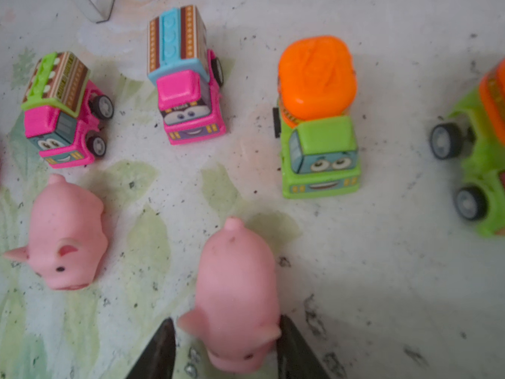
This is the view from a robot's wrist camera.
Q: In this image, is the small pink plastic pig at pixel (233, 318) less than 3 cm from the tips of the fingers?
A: Yes
